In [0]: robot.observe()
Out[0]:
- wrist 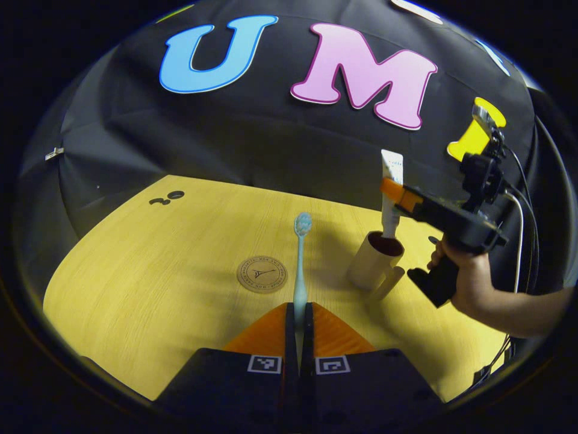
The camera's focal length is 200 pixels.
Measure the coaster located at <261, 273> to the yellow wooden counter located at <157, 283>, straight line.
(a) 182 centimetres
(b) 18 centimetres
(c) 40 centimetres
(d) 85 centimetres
b
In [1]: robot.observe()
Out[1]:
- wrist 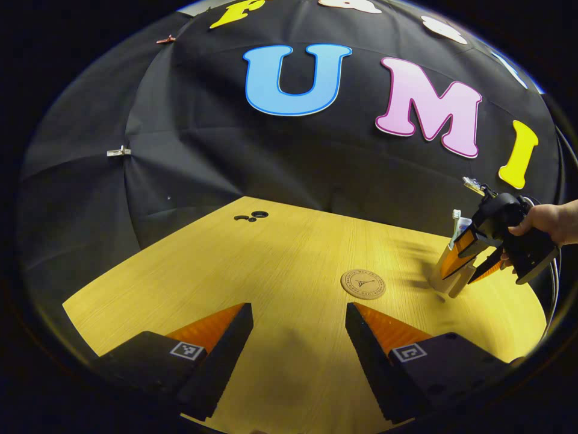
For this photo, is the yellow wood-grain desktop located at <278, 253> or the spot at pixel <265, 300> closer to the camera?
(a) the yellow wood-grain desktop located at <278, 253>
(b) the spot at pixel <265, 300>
b
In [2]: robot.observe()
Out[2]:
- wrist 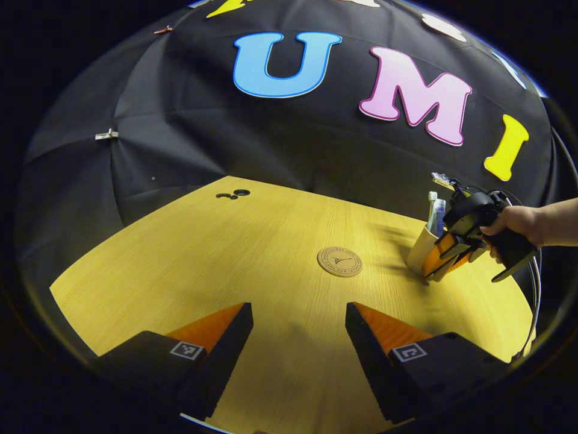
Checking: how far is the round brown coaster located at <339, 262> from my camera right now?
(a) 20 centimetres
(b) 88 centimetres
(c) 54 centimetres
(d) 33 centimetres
d
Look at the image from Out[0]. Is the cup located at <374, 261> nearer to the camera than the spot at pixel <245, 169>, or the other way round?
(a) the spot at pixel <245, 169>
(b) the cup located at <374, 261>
b
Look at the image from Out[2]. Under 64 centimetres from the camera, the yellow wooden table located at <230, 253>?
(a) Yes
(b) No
a
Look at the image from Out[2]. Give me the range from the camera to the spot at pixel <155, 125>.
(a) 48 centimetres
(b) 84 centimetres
a
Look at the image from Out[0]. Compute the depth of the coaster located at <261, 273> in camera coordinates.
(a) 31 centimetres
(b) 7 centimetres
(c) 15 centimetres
a
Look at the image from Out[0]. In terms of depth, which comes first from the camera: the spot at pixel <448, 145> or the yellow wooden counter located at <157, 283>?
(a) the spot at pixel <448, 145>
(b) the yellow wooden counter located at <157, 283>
b
